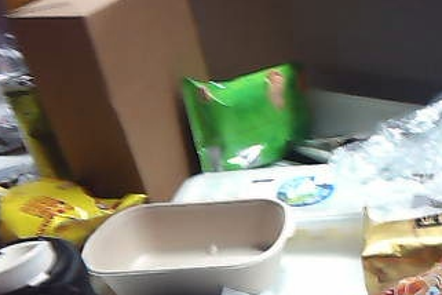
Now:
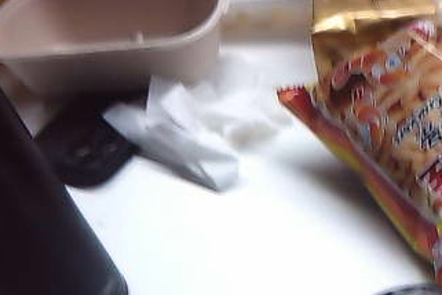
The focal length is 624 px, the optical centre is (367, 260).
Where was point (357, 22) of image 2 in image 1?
[401, 247]
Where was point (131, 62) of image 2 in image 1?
[207, 276]
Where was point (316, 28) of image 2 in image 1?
[365, 251]
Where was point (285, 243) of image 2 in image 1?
out of view
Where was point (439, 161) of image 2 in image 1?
out of view
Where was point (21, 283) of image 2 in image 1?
out of view
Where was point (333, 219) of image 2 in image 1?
out of view
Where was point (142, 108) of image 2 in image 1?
out of view
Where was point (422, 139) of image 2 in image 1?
out of view
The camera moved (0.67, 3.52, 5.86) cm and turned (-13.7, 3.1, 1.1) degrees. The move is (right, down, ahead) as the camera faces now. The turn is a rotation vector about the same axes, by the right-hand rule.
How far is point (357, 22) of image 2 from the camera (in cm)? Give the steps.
Match in image 1: (401, 247)
Lens distortion: small
With the camera's turn undone = (401, 247) rotated by (13.7, -3.1, -1.1) degrees = (366, 94)
Parallax in y = 94 − 22 = 72 px
Pixels from centre = 94 − 260 = -166 px
Depth = (focal length × move down − pixels from centre × move ahead) / parallax = (624 × 3.52 − (-166) × 5.86) / 72 = (2196.48 − (-972.76)) / 72 = 3169.24 / 72 = 44.0 cm
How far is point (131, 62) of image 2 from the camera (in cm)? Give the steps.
Match in image 1: (207, 276)
Lens distortion: small
With the camera's turn undone = (207, 276) rotated by (13.7, -3.1, -1.1) degrees = (165, 127)
Parallax in y = 127 − 62 = 65 px
Pixels from centre = 127 − 260 = -133 px
Depth = (focal length × move down − pixels from centre × move ahead) / parallax = (624 × 3.52 − (-133) × 5.86) / 65 = (2196.48 − (-779.38)) / 65 = 2975.86 / 65 = 45.8 cm
